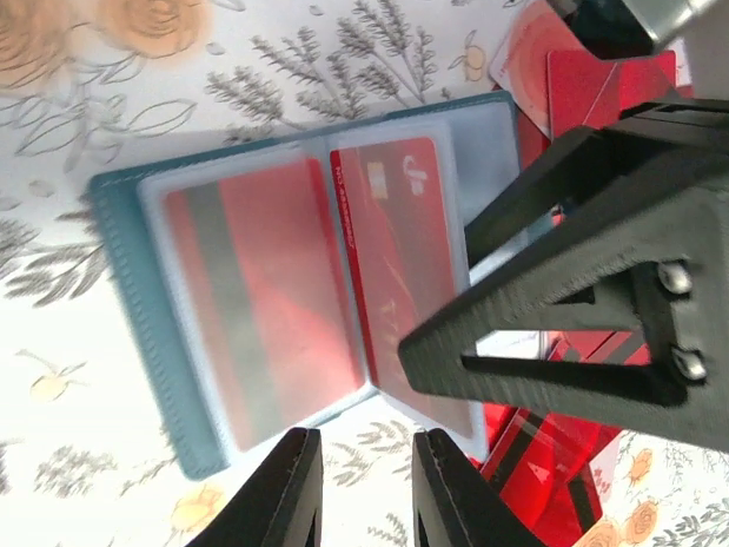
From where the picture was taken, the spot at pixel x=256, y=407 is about 7.1 inches away.
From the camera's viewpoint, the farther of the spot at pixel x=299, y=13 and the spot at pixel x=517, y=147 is the spot at pixel x=517, y=147.
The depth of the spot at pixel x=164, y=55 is 5.9 inches.
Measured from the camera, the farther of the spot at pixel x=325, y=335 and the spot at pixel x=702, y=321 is the spot at pixel x=325, y=335.
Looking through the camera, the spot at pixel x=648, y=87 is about 9.7 inches away.
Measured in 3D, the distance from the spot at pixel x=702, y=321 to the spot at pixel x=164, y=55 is 6.2 inches.
